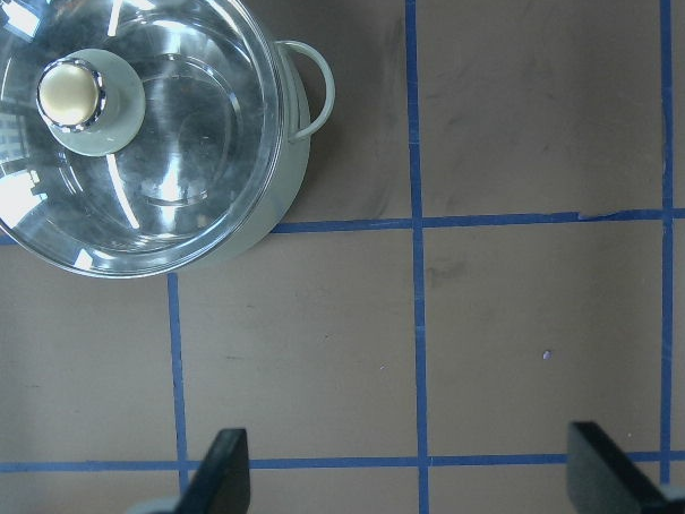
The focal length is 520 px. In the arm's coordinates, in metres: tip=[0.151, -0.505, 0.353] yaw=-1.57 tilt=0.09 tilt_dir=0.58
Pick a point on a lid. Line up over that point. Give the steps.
Lid: pixel (96, 186)
Spot straight below the gripper: (396, 295)
Offset right in the picture: about -0.237 m
Offset up in the picture: about 0.102 m
Picture right, in the arm's axes = (cos(yaw), sin(yaw)) = (cos(-1.57), sin(-1.57)) = (0.001, -1.000)
Picture up, in the arm's axes = (-sin(yaw), cos(yaw)) = (1.000, 0.001)
Move = offset right * picture right + offset up * picture up = -0.237 * (0.001, -1.000) + 0.102 * (1.000, 0.001) = (0.102, 0.237) m
Target = tip + move = (0.151, -0.505) + (0.102, 0.237) = (0.253, -0.268) m
Length of the move = sqrt(0.102^2 + 0.237^2) = 0.258 m
Lined up before the move (within 0.02 m)? 0.258 >= 0.02, so no
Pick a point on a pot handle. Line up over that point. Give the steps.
Pot handle: pixel (302, 49)
Spot straight below the gripper: (396, 295)
Offset right in the picture: about -0.066 m
Offset up in the picture: about 0.195 m
Picture right, in the arm's axes = (cos(yaw), sin(yaw)) = (cos(-1.57), sin(-1.57)) = (0.001, -1.000)
Picture up, in the arm's axes = (-sin(yaw), cos(yaw)) = (1.000, 0.001)
Move = offset right * picture right + offset up * picture up = -0.066 * (0.001, -1.000) + 0.195 * (1.000, 0.001) = (0.195, 0.066) m
Target = tip + move = (0.151, -0.505) + (0.195, 0.066) = (0.346, -0.439) m
Length of the move = sqrt(0.195^2 + 0.066^2) = 0.206 m
Lined up before the move (within 0.02 m)? 0.206 >= 0.02, so no
